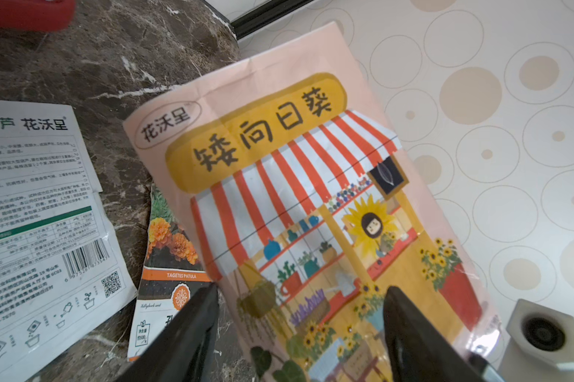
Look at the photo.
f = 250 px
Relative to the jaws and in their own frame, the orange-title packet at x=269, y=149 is 0.01 m to the left, 0.05 m up and 0.03 m forward.
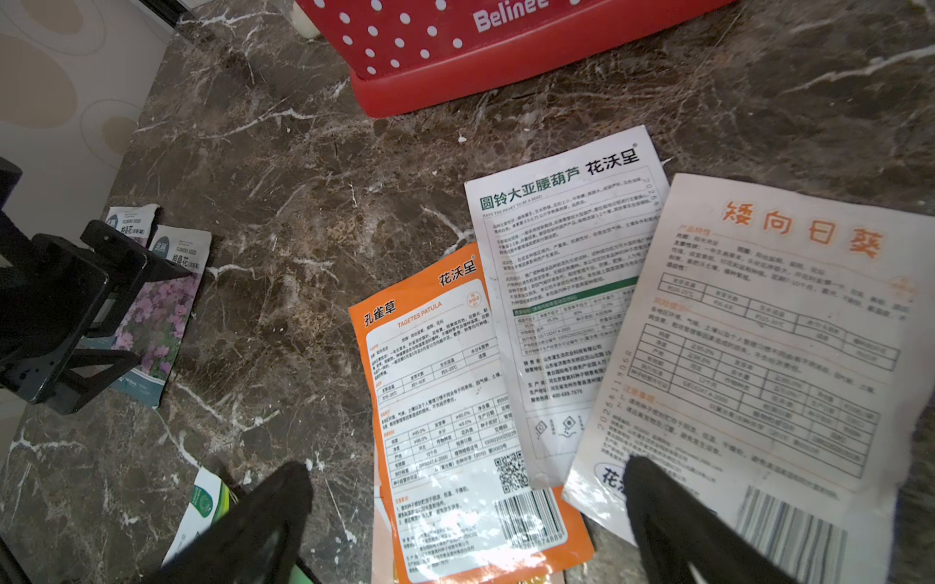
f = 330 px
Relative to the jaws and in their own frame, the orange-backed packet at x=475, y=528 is 0.00 m to the right, 0.09 m down and 0.04 m forward.
